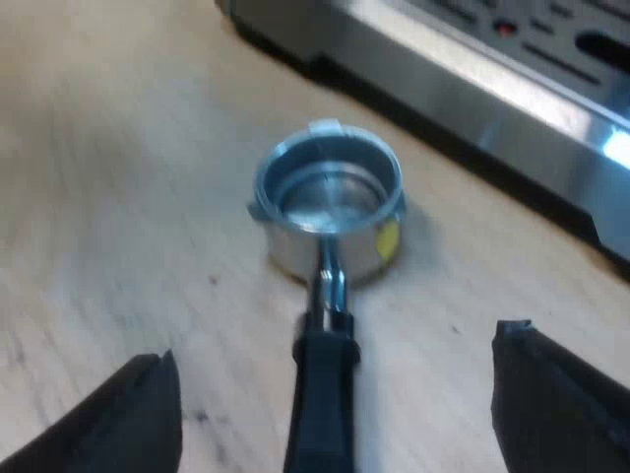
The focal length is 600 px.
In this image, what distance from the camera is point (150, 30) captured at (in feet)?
1.180

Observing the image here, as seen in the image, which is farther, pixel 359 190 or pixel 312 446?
pixel 359 190

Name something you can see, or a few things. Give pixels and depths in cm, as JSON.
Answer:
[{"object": "holder", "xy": [329, 212], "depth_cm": 25.6}]

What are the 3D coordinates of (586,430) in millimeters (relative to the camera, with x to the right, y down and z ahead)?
(34, 24, 80)

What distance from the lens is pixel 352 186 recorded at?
0.863 feet

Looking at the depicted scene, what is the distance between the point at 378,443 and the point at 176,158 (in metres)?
0.171

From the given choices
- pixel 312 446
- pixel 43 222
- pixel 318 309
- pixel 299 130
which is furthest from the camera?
pixel 299 130

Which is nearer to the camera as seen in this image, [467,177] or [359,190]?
[359,190]

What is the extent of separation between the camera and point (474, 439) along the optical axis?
8.70 inches

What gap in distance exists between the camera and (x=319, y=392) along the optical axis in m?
0.206

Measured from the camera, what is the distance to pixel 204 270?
10.43 inches

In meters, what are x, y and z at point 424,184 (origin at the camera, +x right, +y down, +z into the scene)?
(0.049, -0.030, 0.289)

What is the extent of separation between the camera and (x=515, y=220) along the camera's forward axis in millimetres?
277

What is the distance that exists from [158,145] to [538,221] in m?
0.189

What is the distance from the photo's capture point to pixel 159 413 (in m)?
0.104

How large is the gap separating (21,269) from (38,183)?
0.050m

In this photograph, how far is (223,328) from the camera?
9.79 inches

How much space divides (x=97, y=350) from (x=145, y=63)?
0.176 metres
